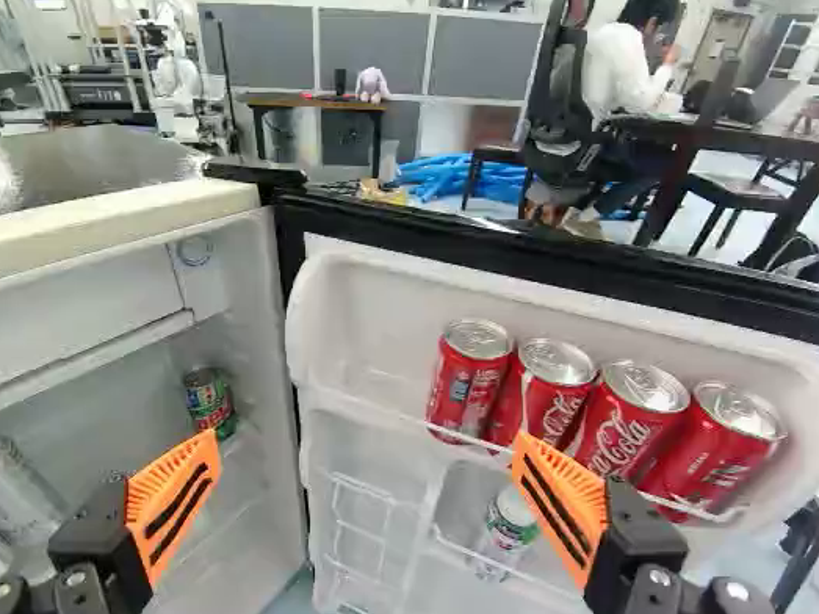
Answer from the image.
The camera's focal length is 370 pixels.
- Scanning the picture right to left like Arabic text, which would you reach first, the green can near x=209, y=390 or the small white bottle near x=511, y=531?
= the small white bottle
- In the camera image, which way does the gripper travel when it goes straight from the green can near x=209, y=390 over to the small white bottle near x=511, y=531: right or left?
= right
